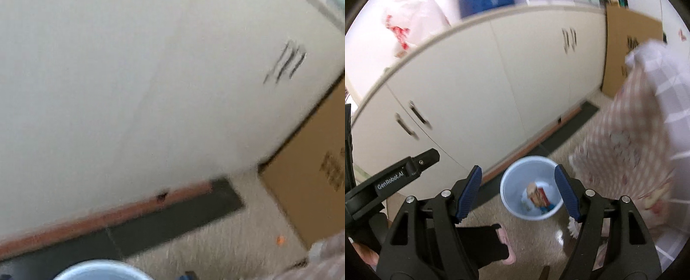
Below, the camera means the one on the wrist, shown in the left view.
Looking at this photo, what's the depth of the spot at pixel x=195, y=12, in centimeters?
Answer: It's 43.9cm away.
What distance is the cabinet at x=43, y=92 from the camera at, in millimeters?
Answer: It's about 388mm away.
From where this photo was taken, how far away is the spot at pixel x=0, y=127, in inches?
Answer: About 15.1in.
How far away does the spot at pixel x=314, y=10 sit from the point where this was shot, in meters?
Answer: That's 0.614m.
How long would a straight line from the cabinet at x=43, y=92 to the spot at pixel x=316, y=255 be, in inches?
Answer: Estimated: 20.5in.
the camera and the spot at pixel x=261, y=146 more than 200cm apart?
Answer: No.
